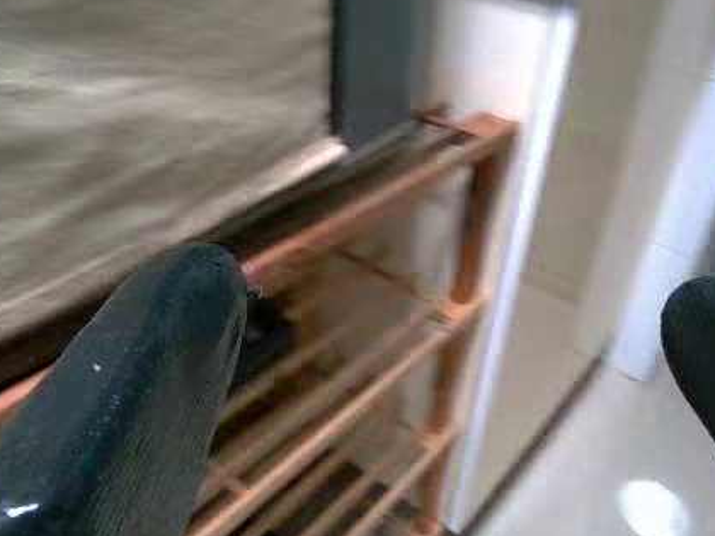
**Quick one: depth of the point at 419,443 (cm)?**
Its depth is about 71.5 cm.

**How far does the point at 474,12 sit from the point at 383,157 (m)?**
The distance is about 0.152 m.

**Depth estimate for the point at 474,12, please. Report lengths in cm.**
Estimated at 49.8 cm.

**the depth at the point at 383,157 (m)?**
0.439 m.

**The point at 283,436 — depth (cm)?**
I'd estimate 50.1 cm.

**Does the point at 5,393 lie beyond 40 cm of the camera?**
nope

